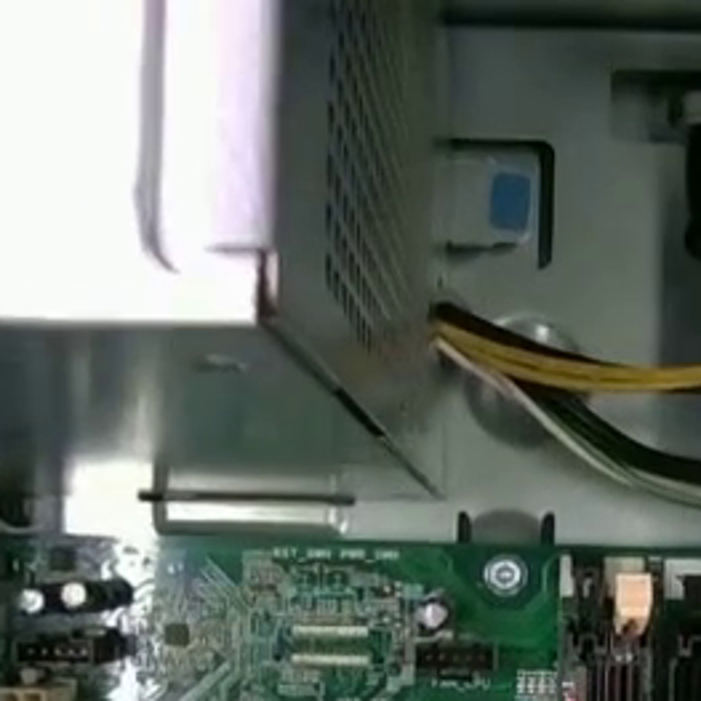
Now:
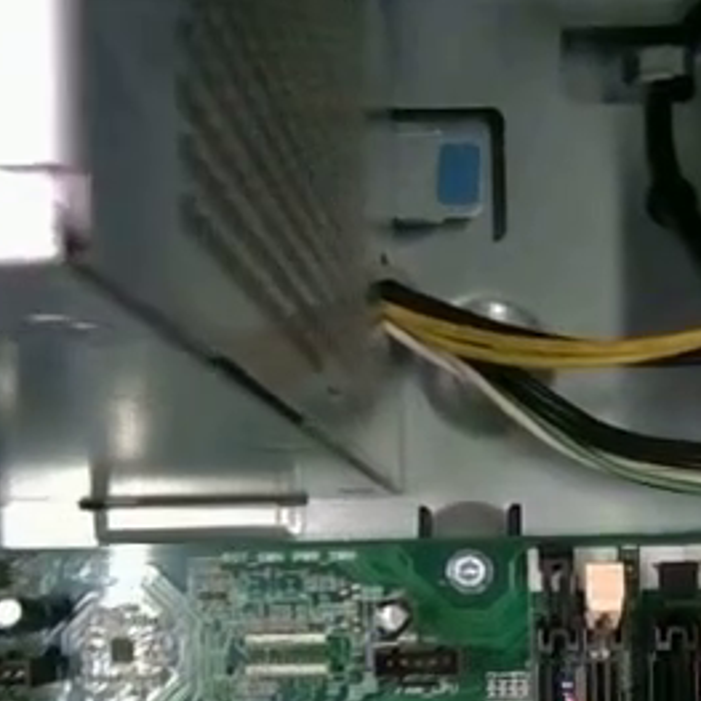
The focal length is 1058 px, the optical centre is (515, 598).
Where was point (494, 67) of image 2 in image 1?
[547, 103]
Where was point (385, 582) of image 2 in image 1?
[426, 581]
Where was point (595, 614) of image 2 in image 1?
[623, 620]
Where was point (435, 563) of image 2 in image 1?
[474, 566]
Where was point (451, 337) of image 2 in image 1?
[501, 357]
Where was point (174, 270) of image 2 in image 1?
[319, 320]
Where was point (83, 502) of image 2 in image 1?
[143, 494]
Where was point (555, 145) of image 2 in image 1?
[602, 179]
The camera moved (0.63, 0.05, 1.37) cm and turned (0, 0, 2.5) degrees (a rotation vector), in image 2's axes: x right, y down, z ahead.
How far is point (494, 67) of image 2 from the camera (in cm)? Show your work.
Same point in image 1: (547, 103)
Lens distortion: small
Corrected for the turn = (547, 103) rotated by (0, 0, -2.5) degrees = (525, 102)
Parallax in y = 102 - 67 = 35 px
Pixels from centre = 102 - 598 = -496 px
Depth = (focal length · move down - pixels from centre · move ahead) / parallax = (1058 · 0.05 - (-496) · 1.37) / 35 = (52.9 - (-679.52)) / 35 = 732.42 / 35 = 20.9 cm
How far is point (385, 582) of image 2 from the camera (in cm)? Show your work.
Same point in image 1: (426, 581)
Lens distortion: small
Corrected for the turn = (426, 581) rotated by (0, 0, -2.5) degrees = (425, 585)
Parallax in x = 425 - 385 = 40 px
Pixels from centre = 425 - 515 = -90 px
Depth = (focal length · move right - pixels from centre · move ahead) / parallax = (1058 · 0.63 - (-90) · 1.37) / 40 = (666.54 - (-123.3)) / 40 = 789.84 / 40 = 19.7 cm
